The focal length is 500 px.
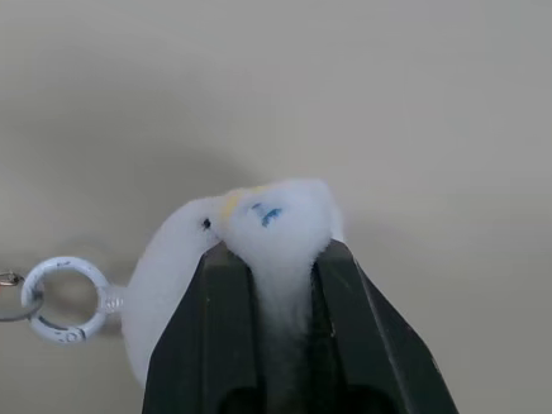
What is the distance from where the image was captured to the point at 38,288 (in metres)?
0.130

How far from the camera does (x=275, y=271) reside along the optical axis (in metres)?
0.075

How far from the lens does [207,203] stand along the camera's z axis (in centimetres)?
9.8

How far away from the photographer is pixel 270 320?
75mm

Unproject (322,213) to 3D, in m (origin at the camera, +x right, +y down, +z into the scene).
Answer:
(0.007, 0.001, 0.084)

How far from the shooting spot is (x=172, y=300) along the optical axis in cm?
9.1

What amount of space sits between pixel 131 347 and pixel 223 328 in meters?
0.044

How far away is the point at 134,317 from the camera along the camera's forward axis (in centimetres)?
10.0

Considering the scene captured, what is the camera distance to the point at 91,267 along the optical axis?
0.131 meters

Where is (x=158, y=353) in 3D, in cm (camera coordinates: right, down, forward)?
(-1.5, 1.9, 6.4)

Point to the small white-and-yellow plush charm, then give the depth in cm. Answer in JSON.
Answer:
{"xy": [246, 234], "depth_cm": 7.8}

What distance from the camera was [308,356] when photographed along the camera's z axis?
0.074 meters

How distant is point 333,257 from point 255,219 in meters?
0.013

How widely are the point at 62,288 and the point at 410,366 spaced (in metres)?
0.101

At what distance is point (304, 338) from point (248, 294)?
12mm
